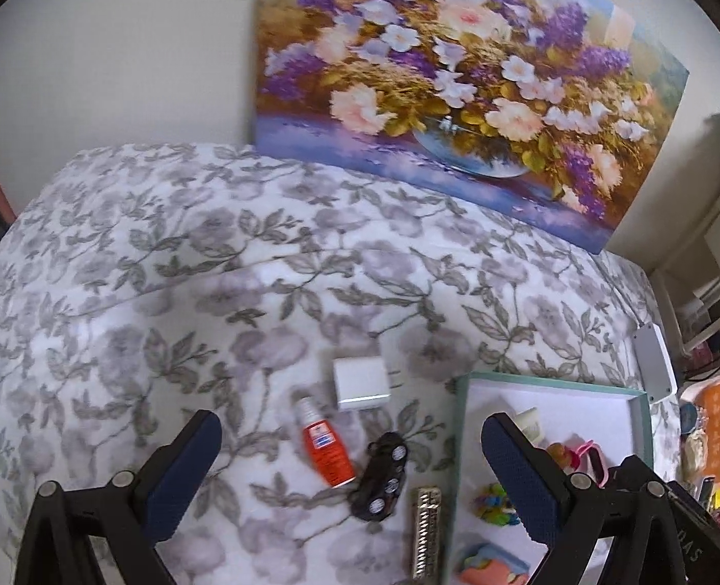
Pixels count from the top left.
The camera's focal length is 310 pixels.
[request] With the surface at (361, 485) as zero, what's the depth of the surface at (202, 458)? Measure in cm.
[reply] -12.5 centimeters
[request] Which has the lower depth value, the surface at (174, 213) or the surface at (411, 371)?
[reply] The surface at (411, 371)
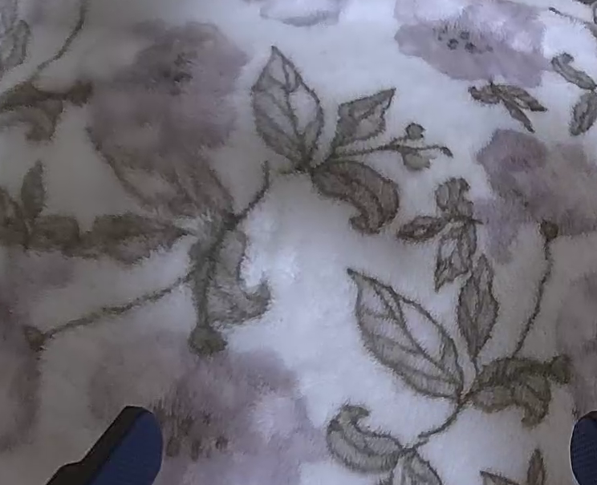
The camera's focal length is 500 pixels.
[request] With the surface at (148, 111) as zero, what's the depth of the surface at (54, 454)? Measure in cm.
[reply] -3.3 centimeters
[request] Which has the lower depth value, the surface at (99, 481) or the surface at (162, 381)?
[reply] The surface at (99, 481)
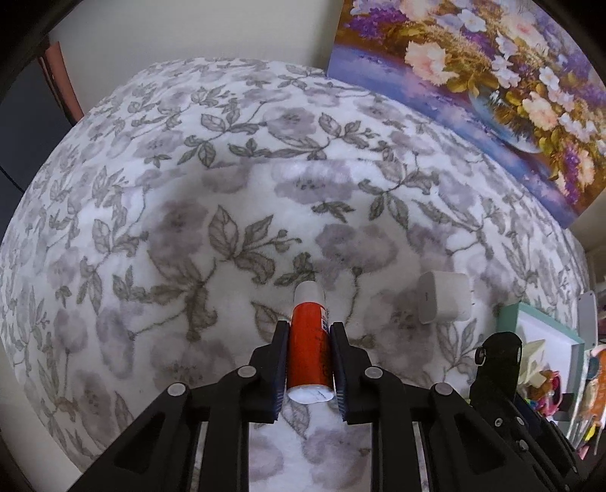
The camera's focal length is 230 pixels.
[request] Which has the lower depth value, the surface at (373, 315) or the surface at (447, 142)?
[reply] The surface at (373, 315)
